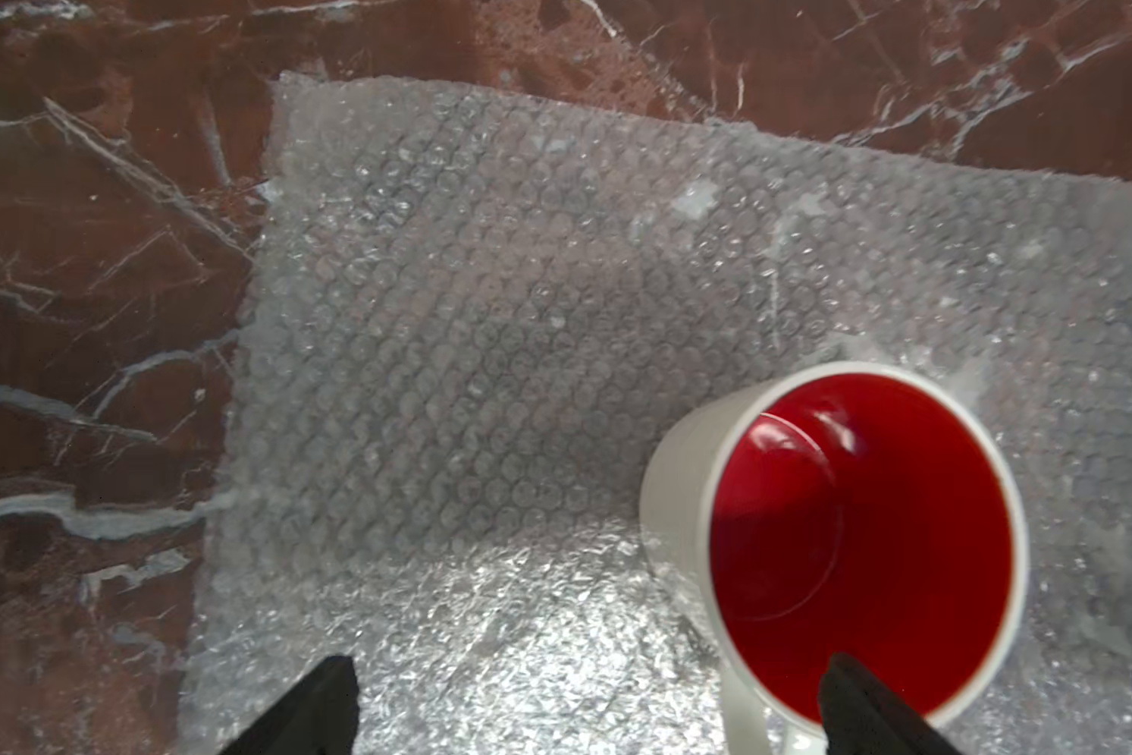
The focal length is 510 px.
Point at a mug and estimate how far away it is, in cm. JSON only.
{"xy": [863, 538], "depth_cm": 18.4}
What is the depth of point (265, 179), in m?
0.202
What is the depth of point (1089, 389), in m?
0.224
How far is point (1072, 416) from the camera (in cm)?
22.2
